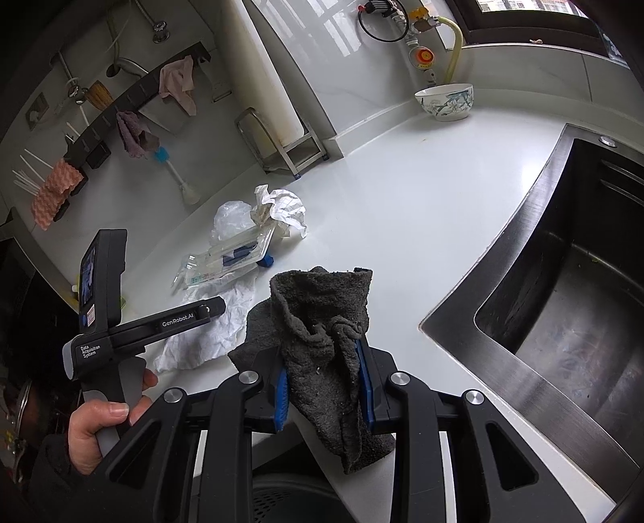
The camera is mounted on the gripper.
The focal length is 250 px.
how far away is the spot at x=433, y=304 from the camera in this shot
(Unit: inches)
It's roughly 5.7 in from the lens.
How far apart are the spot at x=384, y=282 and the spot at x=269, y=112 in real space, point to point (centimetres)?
Somewhere around 34.1 cm.
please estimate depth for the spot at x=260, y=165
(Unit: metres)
That's 0.592 m.
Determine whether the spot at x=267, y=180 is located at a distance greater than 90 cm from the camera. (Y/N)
N
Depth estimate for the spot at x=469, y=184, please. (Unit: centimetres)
The depth is 20.4 cm.
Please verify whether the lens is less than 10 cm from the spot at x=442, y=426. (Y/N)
Y
